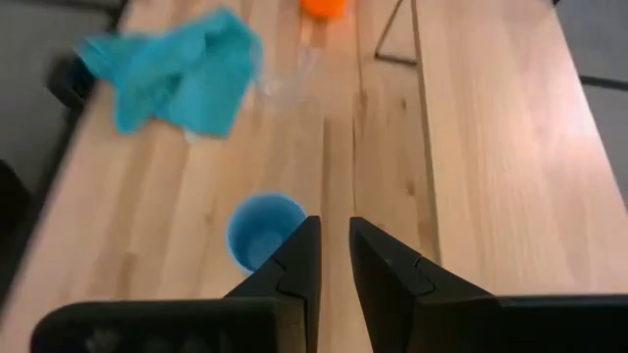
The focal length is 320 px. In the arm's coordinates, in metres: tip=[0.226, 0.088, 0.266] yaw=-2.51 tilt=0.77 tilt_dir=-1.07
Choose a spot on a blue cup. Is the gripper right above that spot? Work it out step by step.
Blue cup: pixel (265, 221)
Spot straight below the gripper: (289, 287)
Gap right in the picture: about -0.033 m
Gap up in the picture: about 0.062 m
Picture right, in the arm's axes = (cos(yaw), sin(yaw)) = (cos(-2.51), sin(-2.51)) = (-0.807, -0.590)
Picture up, in the arm's axes = (-sin(yaw), cos(yaw)) = (0.590, -0.807)
Move = gap right * picture right + gap up * picture up = -0.033 * (-0.807, -0.590) + 0.062 * (0.590, -0.807) = (0.063, -0.031) m
Target = tip + move = (0.226, 0.088) + (0.063, -0.031) = (0.289, 0.057) m
Length of the move = sqrt(0.063^2 + (-0.031)^2) = 0.070 m
Lined up (within 0.02 m)? 0.070 >= 0.02, so no
